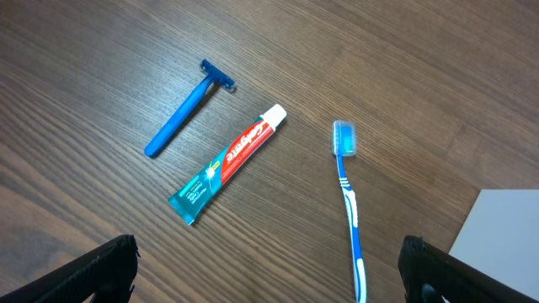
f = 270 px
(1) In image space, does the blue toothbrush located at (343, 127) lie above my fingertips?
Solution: Yes
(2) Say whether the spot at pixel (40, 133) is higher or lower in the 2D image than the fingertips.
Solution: Higher
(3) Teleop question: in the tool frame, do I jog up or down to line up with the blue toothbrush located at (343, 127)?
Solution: down
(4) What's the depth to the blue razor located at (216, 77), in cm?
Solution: 28.0
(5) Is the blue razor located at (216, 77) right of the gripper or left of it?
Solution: left
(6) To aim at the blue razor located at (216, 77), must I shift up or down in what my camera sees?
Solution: up
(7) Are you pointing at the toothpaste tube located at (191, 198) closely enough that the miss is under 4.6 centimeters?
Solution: No
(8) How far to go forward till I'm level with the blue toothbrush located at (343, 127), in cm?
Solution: 19.6
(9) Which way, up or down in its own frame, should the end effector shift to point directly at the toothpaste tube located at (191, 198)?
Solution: down
